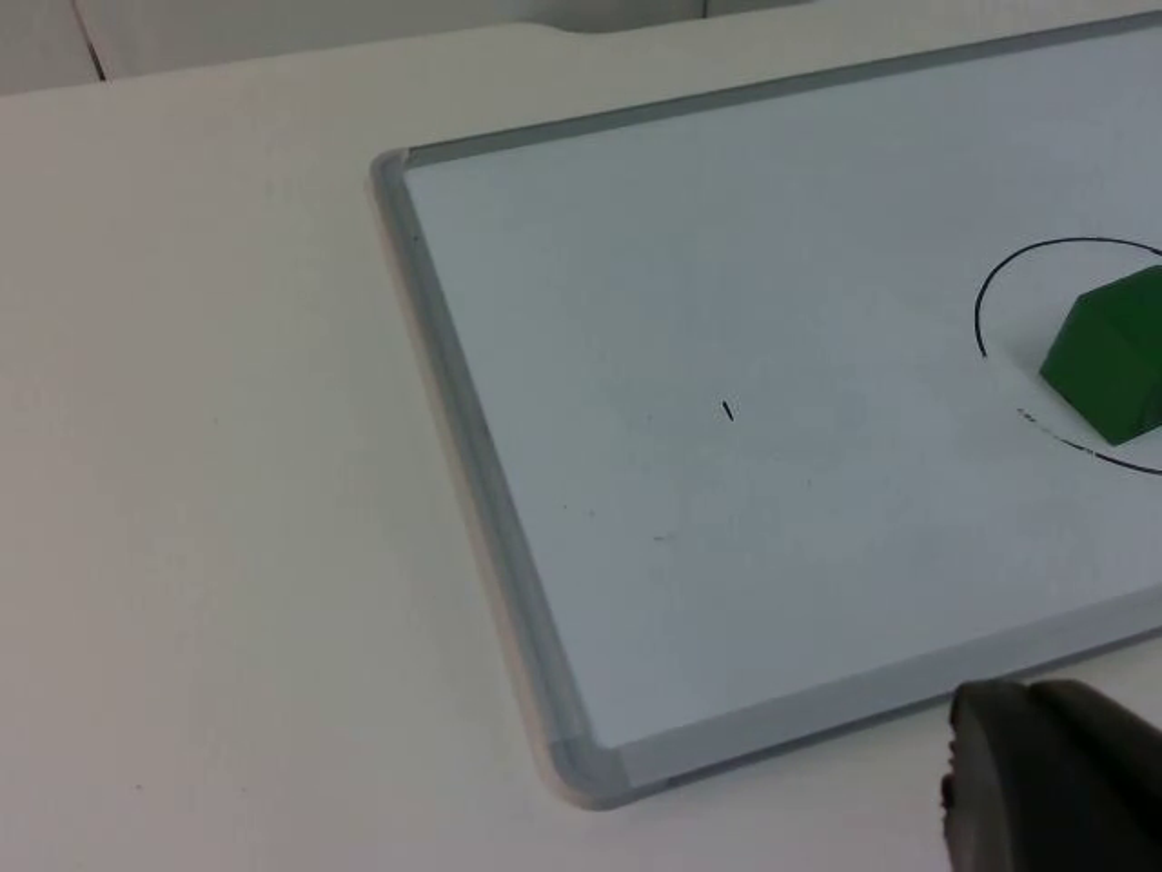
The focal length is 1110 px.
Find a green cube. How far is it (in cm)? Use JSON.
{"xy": [1102, 364], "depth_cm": 48.1}
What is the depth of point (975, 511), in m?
0.471
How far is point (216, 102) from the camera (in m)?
0.667
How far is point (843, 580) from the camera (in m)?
0.448
